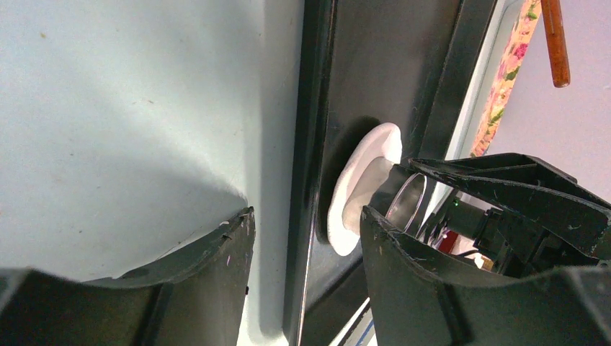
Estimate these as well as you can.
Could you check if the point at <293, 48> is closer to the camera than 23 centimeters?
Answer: Yes.
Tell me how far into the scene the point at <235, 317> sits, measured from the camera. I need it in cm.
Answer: 11.2 centimeters.
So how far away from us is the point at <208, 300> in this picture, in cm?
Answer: 8.3 centimeters.
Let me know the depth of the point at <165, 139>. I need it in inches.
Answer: 4.0 inches.
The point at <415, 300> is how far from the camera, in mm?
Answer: 70 millimeters.
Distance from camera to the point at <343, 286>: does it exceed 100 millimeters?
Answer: Yes.
